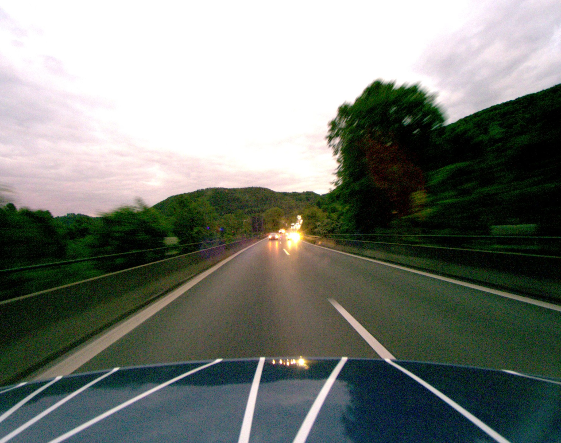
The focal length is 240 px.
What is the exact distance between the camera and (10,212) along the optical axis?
10.1m

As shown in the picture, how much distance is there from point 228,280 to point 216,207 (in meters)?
59.0

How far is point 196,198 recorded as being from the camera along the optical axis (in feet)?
202

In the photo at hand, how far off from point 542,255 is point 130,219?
21.5 m

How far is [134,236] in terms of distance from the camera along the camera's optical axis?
1521cm

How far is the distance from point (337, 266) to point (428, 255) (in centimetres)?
353

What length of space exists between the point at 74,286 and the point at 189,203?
62.1 metres

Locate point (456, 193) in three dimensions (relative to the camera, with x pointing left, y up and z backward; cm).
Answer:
(-923, 144, -1375)

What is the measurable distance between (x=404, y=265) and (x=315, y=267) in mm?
3522

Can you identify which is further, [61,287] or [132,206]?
[132,206]

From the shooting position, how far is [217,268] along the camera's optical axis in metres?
11.6

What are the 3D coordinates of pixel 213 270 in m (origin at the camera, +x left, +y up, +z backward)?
(3.14, -2.27, -11.01)

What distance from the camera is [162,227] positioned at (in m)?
16.8

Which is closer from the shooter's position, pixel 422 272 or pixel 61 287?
pixel 422 272

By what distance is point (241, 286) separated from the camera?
7.48m

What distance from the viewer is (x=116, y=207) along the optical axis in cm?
1692

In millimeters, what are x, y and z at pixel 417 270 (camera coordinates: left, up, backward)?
(-4942, -1808, -9191)

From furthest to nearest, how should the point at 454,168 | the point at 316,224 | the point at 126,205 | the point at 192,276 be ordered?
the point at 316,224 → the point at 126,205 → the point at 454,168 → the point at 192,276

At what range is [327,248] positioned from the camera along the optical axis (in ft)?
71.7

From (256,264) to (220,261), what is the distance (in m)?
2.28

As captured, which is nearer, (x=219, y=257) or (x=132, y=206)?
(x=219, y=257)

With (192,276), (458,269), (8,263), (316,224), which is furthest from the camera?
(316,224)

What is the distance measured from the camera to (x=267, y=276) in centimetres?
898
